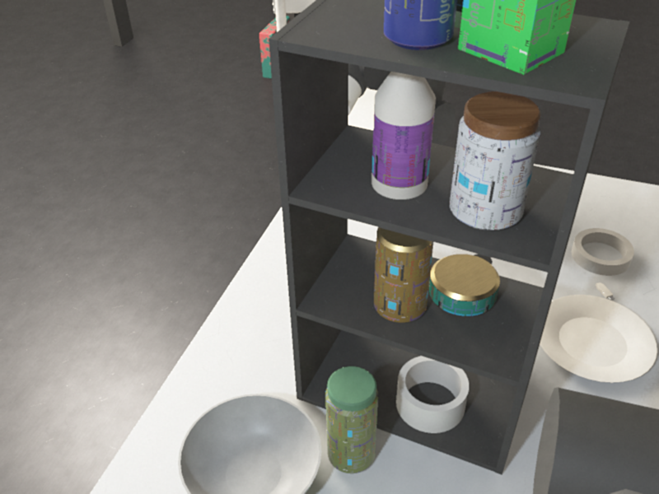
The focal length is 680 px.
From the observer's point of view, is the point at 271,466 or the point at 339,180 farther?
the point at 271,466

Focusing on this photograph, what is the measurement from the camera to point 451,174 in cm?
76.5

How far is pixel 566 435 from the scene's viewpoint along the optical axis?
1.401ft

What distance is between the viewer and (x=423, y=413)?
89.7 centimetres

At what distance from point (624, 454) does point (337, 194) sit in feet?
1.341

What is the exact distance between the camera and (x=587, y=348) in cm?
103.4

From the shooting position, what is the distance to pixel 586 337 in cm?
105.2

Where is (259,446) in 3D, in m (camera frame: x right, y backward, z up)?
(-0.093, -0.914, -0.267)

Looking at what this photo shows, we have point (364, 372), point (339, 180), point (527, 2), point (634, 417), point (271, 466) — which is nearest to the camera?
point (634, 417)

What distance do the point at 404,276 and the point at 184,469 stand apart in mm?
366

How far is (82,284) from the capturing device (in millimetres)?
2093

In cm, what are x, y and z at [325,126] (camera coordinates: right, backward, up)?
(-0.4, -78.4, 13.9)

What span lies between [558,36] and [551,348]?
57.5 centimetres

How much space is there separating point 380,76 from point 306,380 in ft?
1.802

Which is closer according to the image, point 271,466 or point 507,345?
point 507,345

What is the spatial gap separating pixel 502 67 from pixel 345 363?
55.9 cm

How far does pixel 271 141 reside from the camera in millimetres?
2700

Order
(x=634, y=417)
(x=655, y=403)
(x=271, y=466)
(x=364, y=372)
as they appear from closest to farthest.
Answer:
(x=634, y=417) < (x=364, y=372) < (x=271, y=466) < (x=655, y=403)

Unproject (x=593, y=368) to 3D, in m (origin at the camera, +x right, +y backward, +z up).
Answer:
(0.387, -1.001, -0.178)

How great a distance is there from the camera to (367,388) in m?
0.806

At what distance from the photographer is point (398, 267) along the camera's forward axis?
0.771 m

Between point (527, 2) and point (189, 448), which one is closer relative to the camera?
point (527, 2)

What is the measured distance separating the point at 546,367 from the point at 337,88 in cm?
53.0
